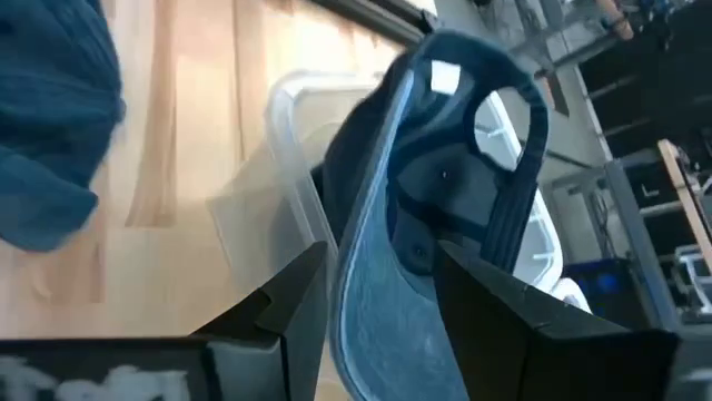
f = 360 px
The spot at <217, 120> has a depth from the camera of 314 millimetres.
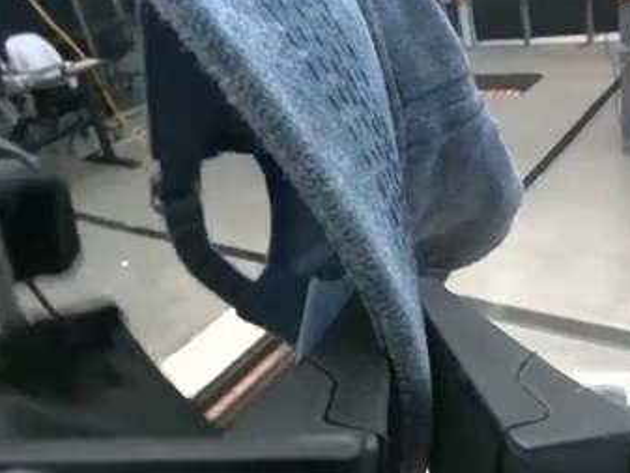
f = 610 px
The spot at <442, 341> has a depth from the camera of 80 millimetres.
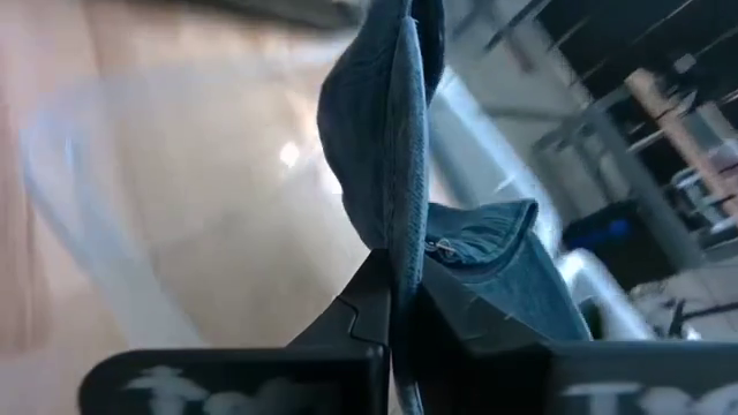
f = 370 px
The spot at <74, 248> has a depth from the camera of 226 millimetres.
